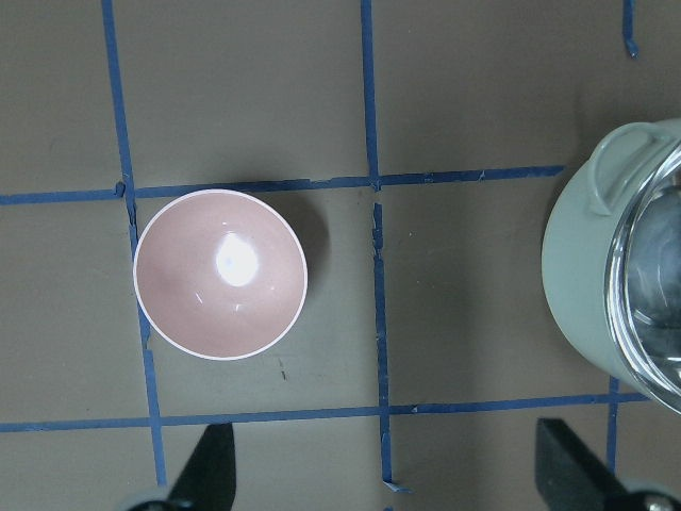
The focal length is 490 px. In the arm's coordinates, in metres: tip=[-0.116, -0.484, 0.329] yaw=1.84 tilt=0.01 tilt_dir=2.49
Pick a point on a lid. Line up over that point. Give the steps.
Lid: at (644, 265)
Spot straight below the gripper: (355, 279)
Gap right in the image ~ 0.264 m
Gap up in the image ~ 0.013 m
Image right, in the arm's axes = (cos(yaw), sin(yaw)) = (cos(1.84), sin(1.84)) = (-0.266, 0.964)
Image up, in the arm's axes = (-sin(yaw), cos(yaw)) = (-0.964, -0.266)
Move = gap right * image right + gap up * image up = 0.264 * (-0.266, 0.964) + 0.013 * (-0.964, -0.266) = (-0.083, 0.251) m
New position = tip + move = (-0.116, -0.484) + (-0.083, 0.251) = (-0.199, -0.233) m
Distance to move = sqrt((-0.083)**2 + 0.251**2) = 0.264 m
Lined up already (within 0.02 m)? 0.264 >= 0.02, so no
